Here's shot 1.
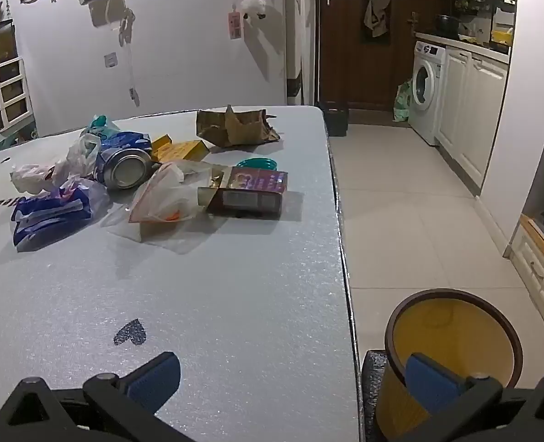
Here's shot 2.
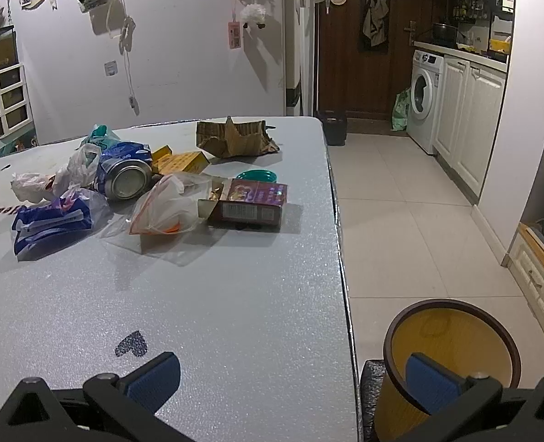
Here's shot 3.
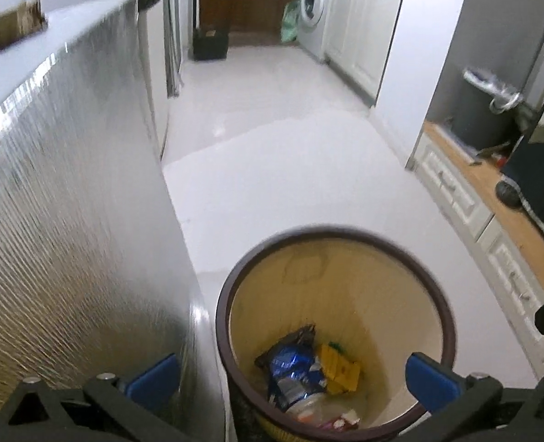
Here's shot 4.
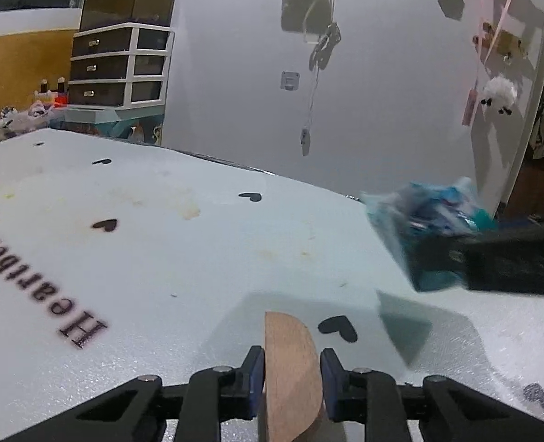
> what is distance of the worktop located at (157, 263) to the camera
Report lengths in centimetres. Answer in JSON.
{"answer_cm": 26.2}
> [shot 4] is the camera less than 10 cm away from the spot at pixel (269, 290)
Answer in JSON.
{"answer": false}
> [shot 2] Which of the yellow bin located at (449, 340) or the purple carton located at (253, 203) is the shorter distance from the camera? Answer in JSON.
{"answer": "purple carton"}
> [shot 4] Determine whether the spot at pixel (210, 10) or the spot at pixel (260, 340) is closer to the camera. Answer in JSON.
{"answer": "spot at pixel (260, 340)"}
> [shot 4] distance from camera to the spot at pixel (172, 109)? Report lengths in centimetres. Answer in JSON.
{"answer_cm": 116.8}
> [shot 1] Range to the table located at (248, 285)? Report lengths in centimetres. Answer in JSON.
{"answer_cm": 26.6}
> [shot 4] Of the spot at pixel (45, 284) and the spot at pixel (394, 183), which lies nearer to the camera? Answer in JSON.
{"answer": "spot at pixel (45, 284)"}
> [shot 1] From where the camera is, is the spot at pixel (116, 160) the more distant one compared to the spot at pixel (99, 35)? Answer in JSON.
{"answer": false}
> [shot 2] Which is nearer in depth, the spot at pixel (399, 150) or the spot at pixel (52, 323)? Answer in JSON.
{"answer": "spot at pixel (52, 323)"}
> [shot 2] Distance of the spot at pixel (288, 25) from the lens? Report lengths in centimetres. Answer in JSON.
{"answer_cm": 107.0}
